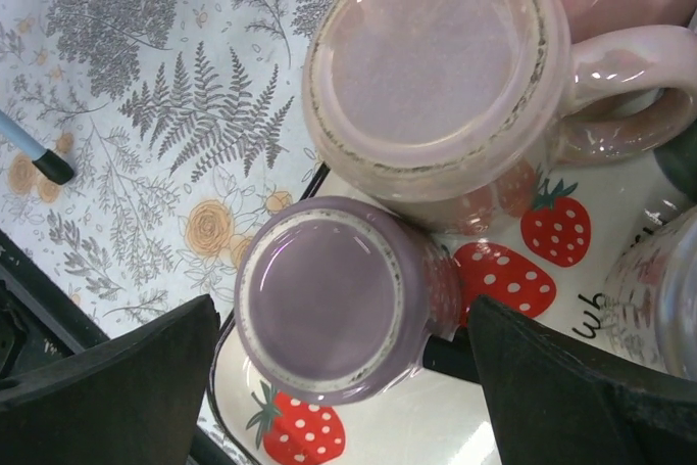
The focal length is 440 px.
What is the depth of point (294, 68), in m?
0.291
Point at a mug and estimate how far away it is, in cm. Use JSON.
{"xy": [449, 84], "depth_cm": 13.1}
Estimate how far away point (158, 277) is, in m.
0.317
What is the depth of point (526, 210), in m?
0.221
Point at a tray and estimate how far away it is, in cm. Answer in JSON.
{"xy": [416, 442], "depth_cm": 23.5}
